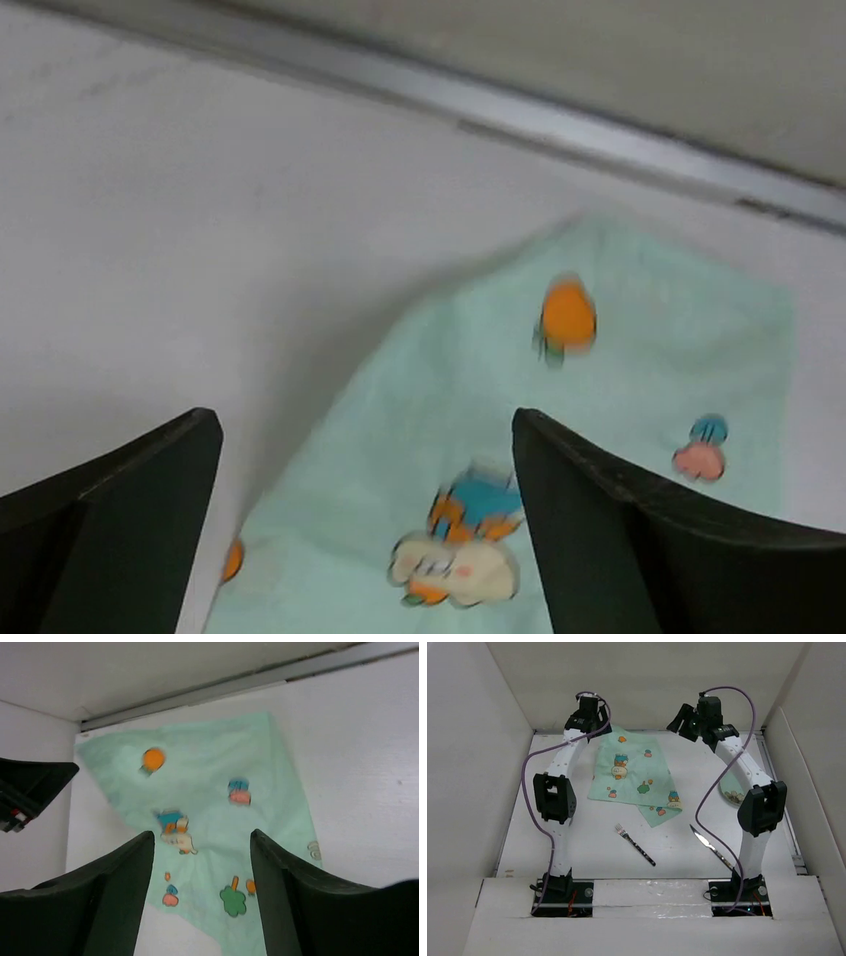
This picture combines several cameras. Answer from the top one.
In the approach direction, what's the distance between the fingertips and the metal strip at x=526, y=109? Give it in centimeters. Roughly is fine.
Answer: 24 centimeters
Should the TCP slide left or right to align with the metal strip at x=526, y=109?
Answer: right
